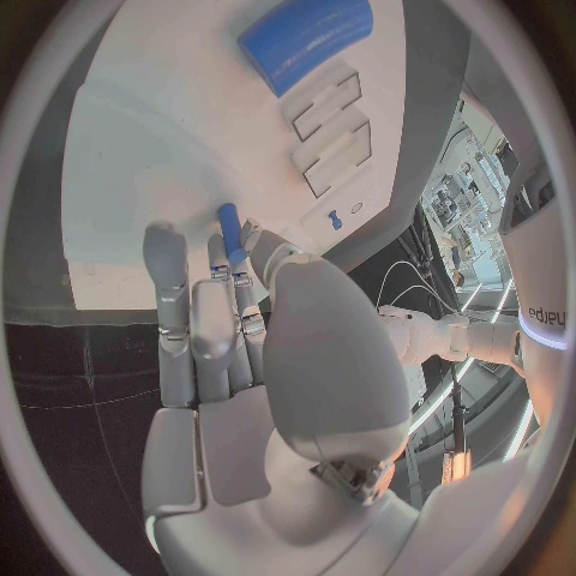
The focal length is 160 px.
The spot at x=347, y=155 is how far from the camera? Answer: 119 mm
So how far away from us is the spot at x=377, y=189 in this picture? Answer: 212 mm
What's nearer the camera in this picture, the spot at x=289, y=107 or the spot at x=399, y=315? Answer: The spot at x=289, y=107
